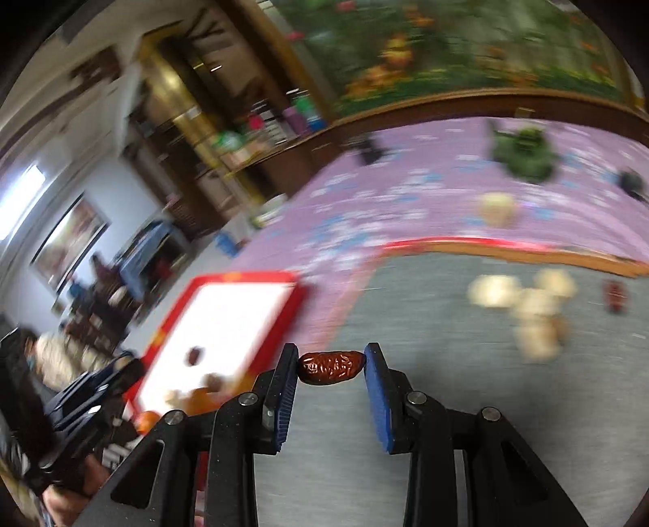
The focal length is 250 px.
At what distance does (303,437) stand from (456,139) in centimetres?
57.4

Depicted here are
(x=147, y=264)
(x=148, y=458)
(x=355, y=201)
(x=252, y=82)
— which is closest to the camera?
(x=148, y=458)

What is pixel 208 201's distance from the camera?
11.328 feet

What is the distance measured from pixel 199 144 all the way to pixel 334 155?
143.3cm

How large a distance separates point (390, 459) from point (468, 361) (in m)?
0.089

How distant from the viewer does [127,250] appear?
3243 mm

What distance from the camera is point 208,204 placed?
11.336ft

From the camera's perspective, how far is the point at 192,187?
320.8cm

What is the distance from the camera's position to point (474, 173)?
1.001ft

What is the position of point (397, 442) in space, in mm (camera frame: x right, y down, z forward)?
(21, 45, 62)

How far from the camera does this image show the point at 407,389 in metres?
0.082

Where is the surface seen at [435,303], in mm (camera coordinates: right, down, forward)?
(93, 13, 201)

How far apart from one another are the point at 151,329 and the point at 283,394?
3.304m

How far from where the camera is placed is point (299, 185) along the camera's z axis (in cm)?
166.4

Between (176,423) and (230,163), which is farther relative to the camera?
(230,163)

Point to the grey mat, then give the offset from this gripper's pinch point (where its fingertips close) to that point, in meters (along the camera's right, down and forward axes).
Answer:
(467, 385), offset (0.097, 0.031, 0.016)

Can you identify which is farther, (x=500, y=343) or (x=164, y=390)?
(x=164, y=390)

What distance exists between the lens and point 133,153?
122.78 inches
